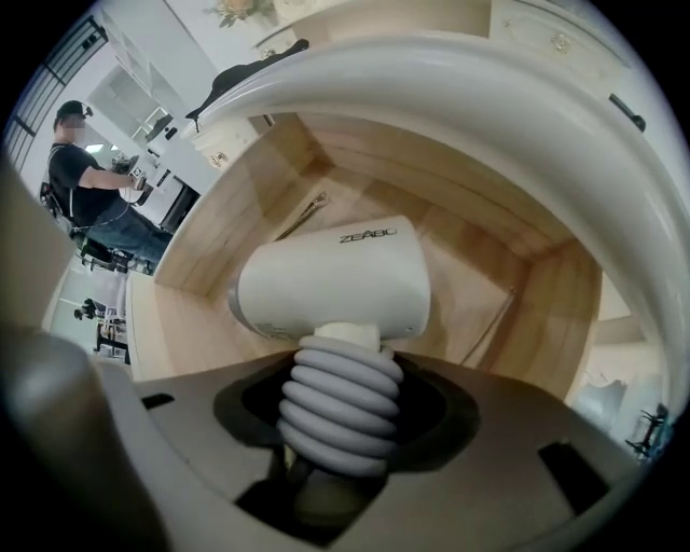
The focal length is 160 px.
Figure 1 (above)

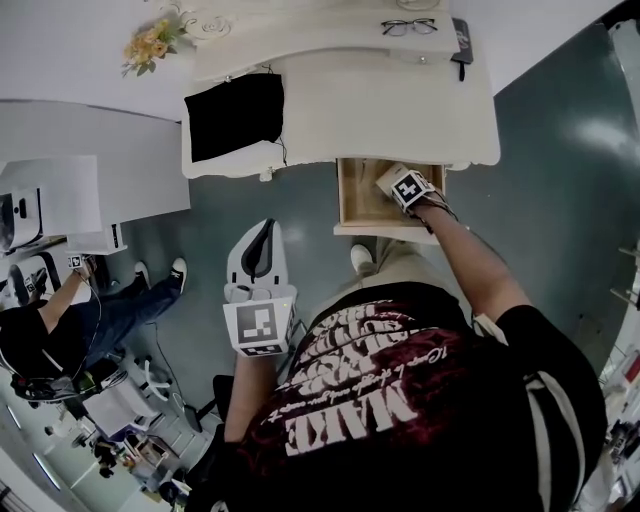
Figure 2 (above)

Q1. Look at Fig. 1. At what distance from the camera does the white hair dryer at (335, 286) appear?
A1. 7.3 centimeters.

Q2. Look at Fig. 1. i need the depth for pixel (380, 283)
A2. 6.9 centimeters.

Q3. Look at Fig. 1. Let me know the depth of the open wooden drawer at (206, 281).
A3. 18.2 centimeters.

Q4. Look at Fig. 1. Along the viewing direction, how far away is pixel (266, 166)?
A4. 15.9 centimeters.

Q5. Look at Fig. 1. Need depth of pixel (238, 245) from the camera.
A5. 19.2 centimeters.

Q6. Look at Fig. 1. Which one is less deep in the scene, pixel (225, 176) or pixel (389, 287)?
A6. Pixel (389, 287).

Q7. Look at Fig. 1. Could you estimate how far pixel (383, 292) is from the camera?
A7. 6.9 centimeters.

